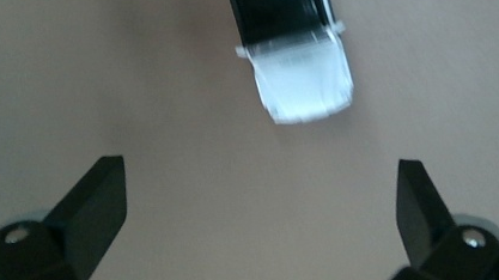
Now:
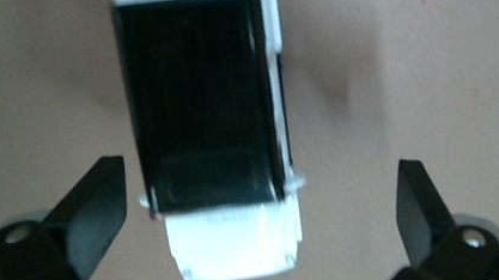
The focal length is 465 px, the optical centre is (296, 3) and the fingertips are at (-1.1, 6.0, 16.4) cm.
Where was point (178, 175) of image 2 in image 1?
[258, 14]
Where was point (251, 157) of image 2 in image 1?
out of view
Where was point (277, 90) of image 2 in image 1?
out of view
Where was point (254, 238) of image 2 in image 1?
[315, 76]
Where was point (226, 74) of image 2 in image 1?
out of view
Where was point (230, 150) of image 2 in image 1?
out of view
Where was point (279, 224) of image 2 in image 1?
[331, 62]
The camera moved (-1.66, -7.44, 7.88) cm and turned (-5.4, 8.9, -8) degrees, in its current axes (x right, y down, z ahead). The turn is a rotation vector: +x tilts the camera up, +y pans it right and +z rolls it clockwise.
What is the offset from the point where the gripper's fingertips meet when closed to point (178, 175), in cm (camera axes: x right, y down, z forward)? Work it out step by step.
Match in image 1: (258, 14)
Lens distortion: small
With the camera's turn undone = (258, 14) rotated by (5.4, -8.9, 8) degrees = (186, -41)
Disparity in y = -41 - 175 = -216 px
Pixels from centre = -41 - 3 = -44 px
Depth = (focal length * move down - pixels from centre * move ahead) / disparity = (465 * (-7.44) - (-44) * 7.88) / (-216) = (-3459.6 - (-346.72)) / (-216) = -3112.88 / (-216) = 14.4 cm
Right of the camera = (x - centre x) * depth / focal length = (178 - 296) * 14.4 / 465 = -3.7 cm
Down from the camera = (y - centre y) * depth / focal length = (175 - 3) * 14.4 / 465 = 5.3 cm
From the fingertips = (right, down, depth) - fingertips = (-3.7, 5.3, 14.4) - (-1.1, 6.0, 16.4) = (-2.6, -0.7, -2.0) cm
Between the fingers? maybe
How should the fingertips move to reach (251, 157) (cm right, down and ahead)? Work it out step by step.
Match in image 1: out of view, so can't triangulate
Estimated depth: about 14.7 cm
Right of the camera = (x - centre x) * depth / focal length = (251 - 296) * 14.7 / 465 = -1.4 cm
Down from the camera = (y - centre y) * depth / focal length = (157 - 3) * 14.7 / 465 = 4.9 cm
From the fingertips = (right, down, depth) - fingertips = (-1.4, 4.9, 14.7) - (-1.1, 6.0, 16.4) = (-0.3, -1.1, -1.7) cm
Between the fingers? maybe
